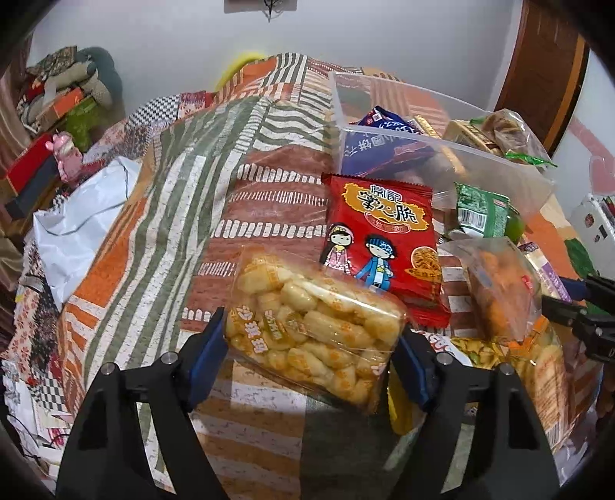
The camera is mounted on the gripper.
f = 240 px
1. How far is the surface at (x=230, y=218) located from the surface at (x=144, y=381) in inches? Digits only.
5.8
2. Is the surface at (x=394, y=402) farther from the camera than the patchwork quilt at pixel (x=173, y=215), or is it the other way around?
patchwork quilt at pixel (x=173, y=215)
3. Which is further into the scene, the surface at (x=493, y=215) or the surface at (x=144, y=381)?
surface at (x=493, y=215)
